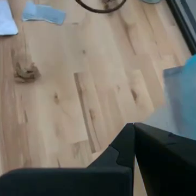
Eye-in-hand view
greater camera distance (the point at 10,149, the point at 100,53)	the point at 100,53
depth to the point at 172,120	18.4 cm
sensor-to-point at 90,133 distance	39.6 cm
the point at 20,105 z distance from camera	40.2 cm
3D distance between the point at 20,105 and the point at 100,53	23.4 cm
depth to the point at 90,122	40.5 cm
estimated 3D distance, the point at 48,107 to the point at 10,149	11.1 cm
